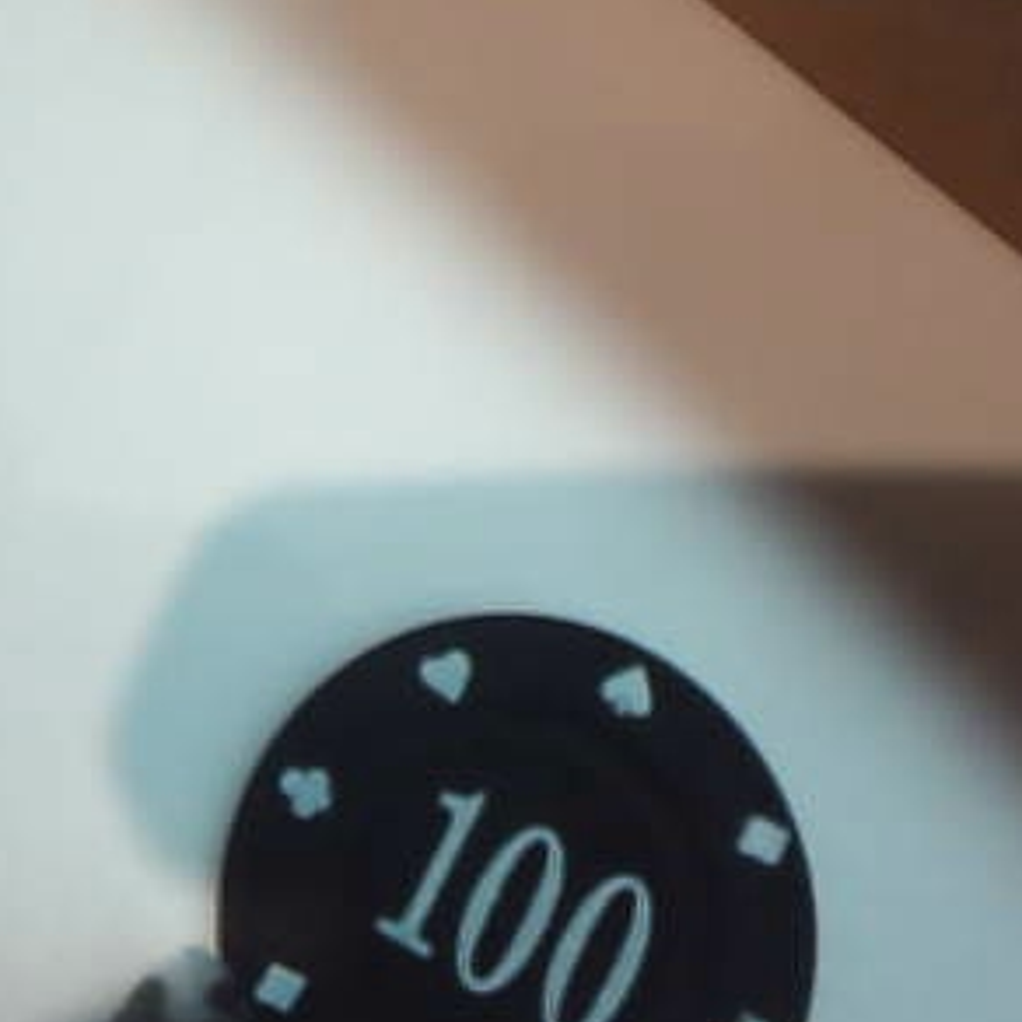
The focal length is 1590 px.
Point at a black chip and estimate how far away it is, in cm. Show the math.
Pixel: (519, 890)
Edges: (222, 915), (813, 915)
Span in pixels = 813 − 222 = 591 px
Physical span ≈ 3.8 cm
Distance = focal length × physical span ÷ span in pixels = 1590 × 3.8 ÷ 591 = 10.2 cm
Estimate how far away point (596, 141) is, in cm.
12.1
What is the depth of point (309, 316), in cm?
12.0
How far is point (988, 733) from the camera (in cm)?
10.2
